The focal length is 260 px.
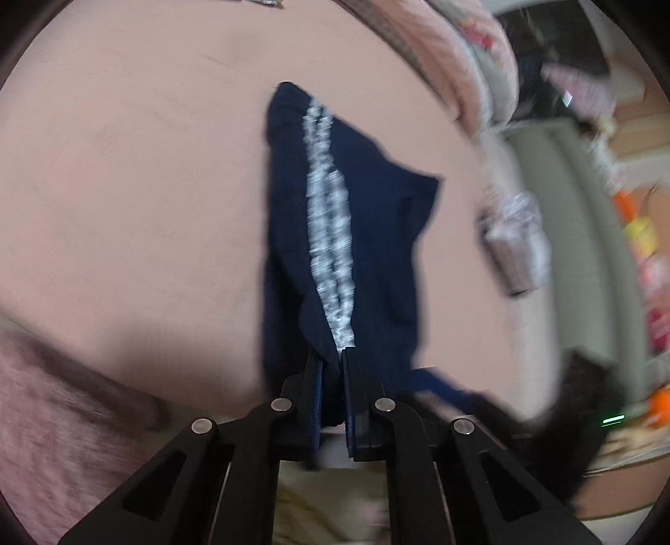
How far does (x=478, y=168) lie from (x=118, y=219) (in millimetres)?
841

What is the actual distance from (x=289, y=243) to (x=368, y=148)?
0.606ft

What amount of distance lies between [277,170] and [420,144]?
1.183 feet

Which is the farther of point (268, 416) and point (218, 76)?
point (218, 76)

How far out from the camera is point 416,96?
1.624ft

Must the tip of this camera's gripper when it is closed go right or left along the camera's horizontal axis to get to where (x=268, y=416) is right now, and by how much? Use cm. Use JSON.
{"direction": "left", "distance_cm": 2.0}

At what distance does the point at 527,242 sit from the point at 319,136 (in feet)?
1.602

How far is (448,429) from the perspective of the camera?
2.66 inches

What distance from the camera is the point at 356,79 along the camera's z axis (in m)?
0.347

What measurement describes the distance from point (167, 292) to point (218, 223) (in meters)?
0.060

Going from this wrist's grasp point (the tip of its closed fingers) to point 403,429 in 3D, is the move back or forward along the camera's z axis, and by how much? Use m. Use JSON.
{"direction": "back", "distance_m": 0.066}

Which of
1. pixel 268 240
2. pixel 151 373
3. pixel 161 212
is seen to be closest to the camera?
pixel 151 373

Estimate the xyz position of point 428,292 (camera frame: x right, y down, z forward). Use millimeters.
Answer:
(129, 13, 337)

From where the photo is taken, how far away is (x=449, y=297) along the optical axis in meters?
0.373

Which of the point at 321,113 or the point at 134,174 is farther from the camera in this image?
the point at 321,113

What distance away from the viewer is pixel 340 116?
11.63 inches

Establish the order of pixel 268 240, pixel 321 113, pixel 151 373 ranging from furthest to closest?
pixel 321 113, pixel 268 240, pixel 151 373

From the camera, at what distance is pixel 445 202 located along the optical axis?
1.413 ft

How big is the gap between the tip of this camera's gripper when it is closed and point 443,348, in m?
0.269

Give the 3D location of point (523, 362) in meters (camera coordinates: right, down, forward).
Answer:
(0.544, 0.225, 0.573)

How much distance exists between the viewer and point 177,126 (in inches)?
6.30

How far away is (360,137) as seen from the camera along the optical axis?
273 mm

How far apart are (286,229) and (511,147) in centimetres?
171.9

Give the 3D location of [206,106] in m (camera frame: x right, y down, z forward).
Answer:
(-0.117, -0.163, 0.178)

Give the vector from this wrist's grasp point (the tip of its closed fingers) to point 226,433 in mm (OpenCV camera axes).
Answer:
(-32, 10, -66)

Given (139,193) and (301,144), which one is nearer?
(139,193)

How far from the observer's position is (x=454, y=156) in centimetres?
53.5
